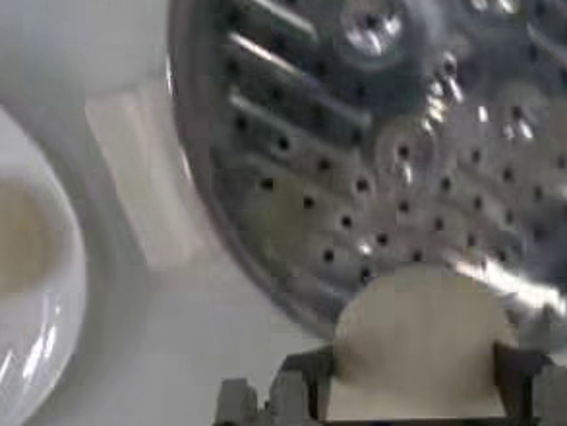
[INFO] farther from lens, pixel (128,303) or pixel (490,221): pixel (128,303)
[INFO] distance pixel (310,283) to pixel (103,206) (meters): 0.21
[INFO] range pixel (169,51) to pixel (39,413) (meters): 0.37
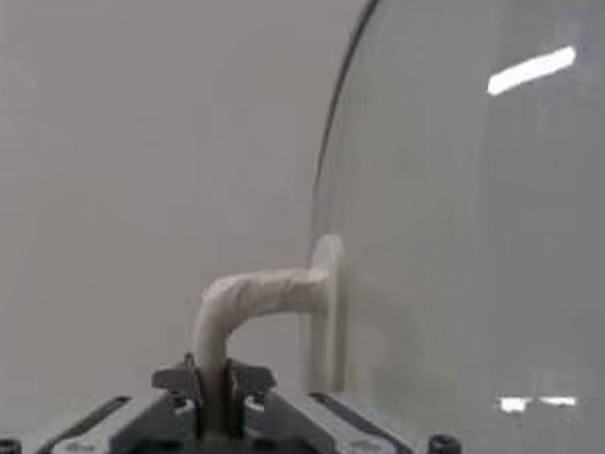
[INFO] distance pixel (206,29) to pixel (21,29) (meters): 0.20
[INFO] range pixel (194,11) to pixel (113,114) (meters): 0.13
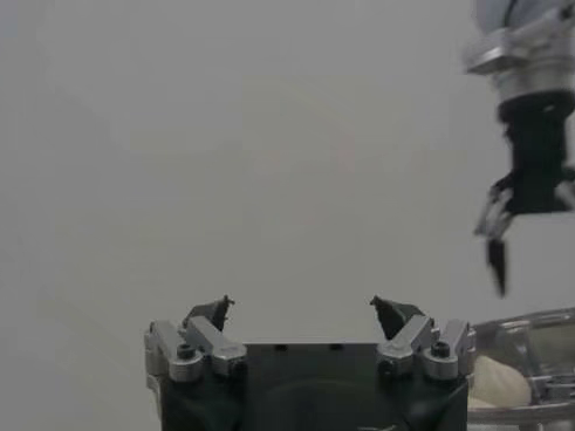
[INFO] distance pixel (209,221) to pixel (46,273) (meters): 0.24
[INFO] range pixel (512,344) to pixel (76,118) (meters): 0.66
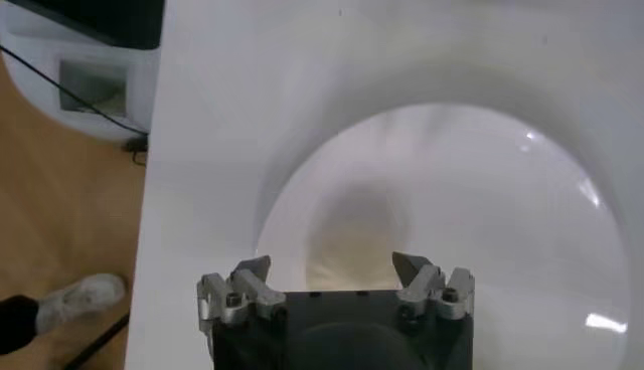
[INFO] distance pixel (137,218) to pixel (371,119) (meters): 1.01
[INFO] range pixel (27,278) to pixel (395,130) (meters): 1.32
